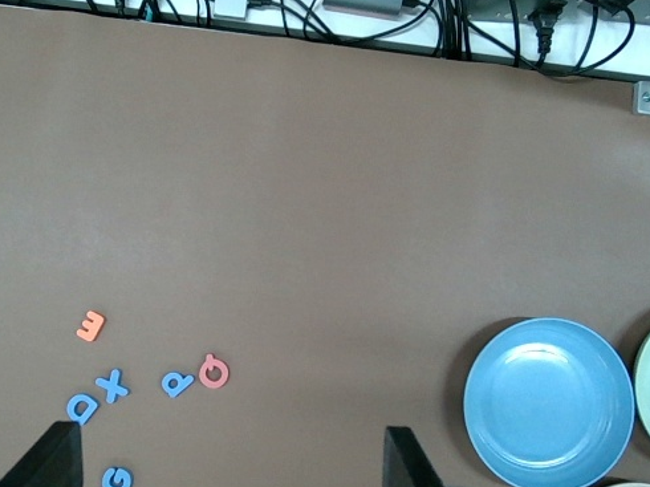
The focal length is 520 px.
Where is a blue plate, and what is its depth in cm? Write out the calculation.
Pixel: (548, 390)
Opposite edges: (464, 406), (634, 406)
Size in the image = 634 - 464 = 170 px
True size ≈ 19.4 cm
Distance = focal length × true size / size in the image = 520 × 19.4 / 170 = 59.3 cm
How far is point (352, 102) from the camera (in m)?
0.62
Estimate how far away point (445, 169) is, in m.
0.62
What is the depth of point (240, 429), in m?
0.59
